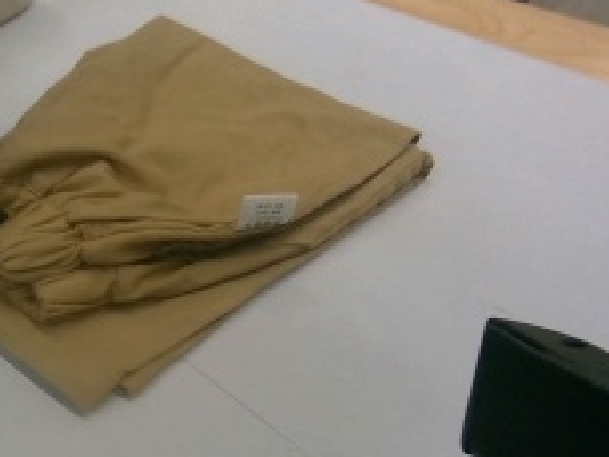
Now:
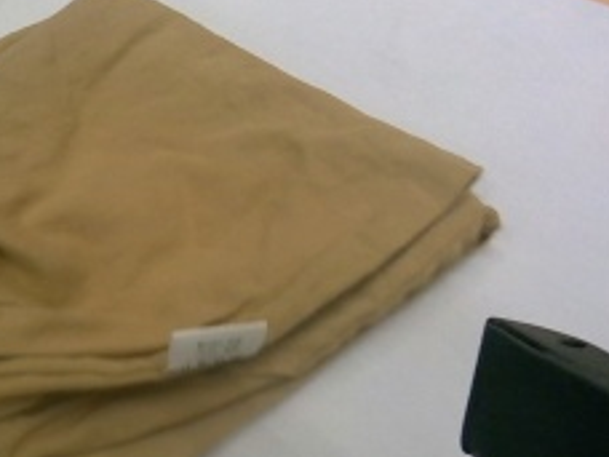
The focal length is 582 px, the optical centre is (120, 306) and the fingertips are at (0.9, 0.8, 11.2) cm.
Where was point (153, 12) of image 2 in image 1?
[195, 37]
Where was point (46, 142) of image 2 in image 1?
[134, 112]
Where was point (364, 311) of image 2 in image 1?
[353, 208]
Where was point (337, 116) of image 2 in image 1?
[324, 103]
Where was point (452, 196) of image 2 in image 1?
[403, 146]
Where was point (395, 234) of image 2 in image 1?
[369, 166]
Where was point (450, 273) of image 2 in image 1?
[404, 195]
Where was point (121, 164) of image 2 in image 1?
[184, 127]
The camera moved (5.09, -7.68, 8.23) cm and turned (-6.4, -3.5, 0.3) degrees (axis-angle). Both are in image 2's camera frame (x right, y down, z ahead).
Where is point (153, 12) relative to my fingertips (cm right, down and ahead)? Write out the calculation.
In image 1: (195, 37)
Lens distortion: small
Corrected for the turn = (195, 37) rotated by (6.4, 3.5, -0.3) degrees = (236, -50)
Shift in x = 236 − 153 = 83 px
Pixels from centre = 236 − 120 = 116 px
Depth = (focal length × move right − pixels from centre × move ahead) / shift = (582 × 5.09 − 116 × 8.23) / 83 = (2962.38 − 954.68) / 83 = 2007.7 / 83 = 24.2 cm
Right of the camera = (x − centre x) × depth / focal length = (153 − 120) × 24.2 / 582 = 1.4 cm
Down from the camera = (y − centre y) × depth / focal length = (12 − 306) × 24.2 / 582 = -12.2 cm
From the fingertips = (right, down, depth) − fingertips = (1.4, -12.2, 24.2) − (0.9, 0.8, 11.2) = (0.5, -13.0, 13.0) cm
Between the fingers? no
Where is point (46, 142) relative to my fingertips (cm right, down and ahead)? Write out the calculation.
In image 1: (134, 112)
Lens distortion: small
Corrected for the turn = (134, 112) rotated by (6.4, 3.5, -0.3) degrees = (170, 36)
Shift in x = 170 − 46 = 124 px
Pixels from centre = 170 − 120 = 50 px
Depth = (focal length × move right − pixels from centre × move ahead) / shift = (582 × 5.09 − 50 × 8.23) / 124 = (2962.38 − 411.5) / 124 = 2550.88 / 124 = 20.6 cm
Right of the camera = (x − centre x) × depth / focal length = (46 − 120) × 20.6 / 582 = -2.6 cm
Down from the camera = (y − centre y) × depth / focal length = (142 − 306) × 20.6 / 582 = -5.8 cm
From the fingertips = (right, down, depth) − fingertips = (-2.6, -5.8, 20.6) − (0.9, 0.8, 11.2) = (-3.5, -6.6, 9.4) cm
Between the fingers? no
